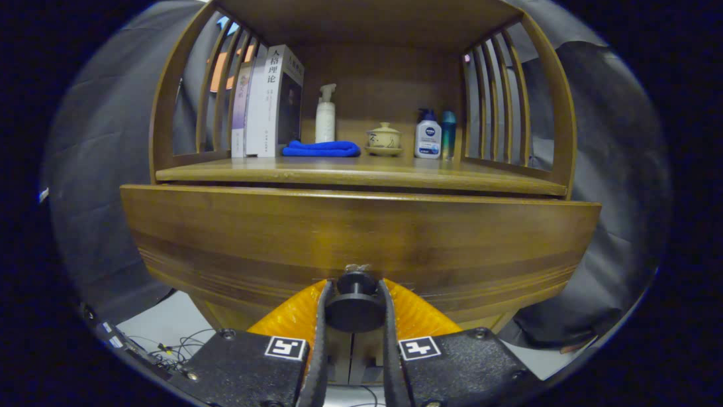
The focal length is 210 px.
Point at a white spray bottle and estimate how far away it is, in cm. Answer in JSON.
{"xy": [324, 115], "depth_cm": 44.5}
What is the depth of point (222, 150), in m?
0.34
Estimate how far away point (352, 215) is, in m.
0.13
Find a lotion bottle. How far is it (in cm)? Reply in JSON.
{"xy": [428, 134], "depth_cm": 46.2}
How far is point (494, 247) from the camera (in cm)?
13.8
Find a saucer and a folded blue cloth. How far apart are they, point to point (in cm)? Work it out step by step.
Saucer: at (384, 152), depth ≈ 43.5 cm
Folded blue cloth: at (321, 149), depth ≈ 36.9 cm
Difference across the image ≈ 12.1 cm
Depth difference = 43.5 - 36.9 = 6.6 cm
Straight-line distance = sqrt(difference across the image^2 + depth difference^2) = sqrt(12.1^2 + 6.6^2) = 13.8 cm
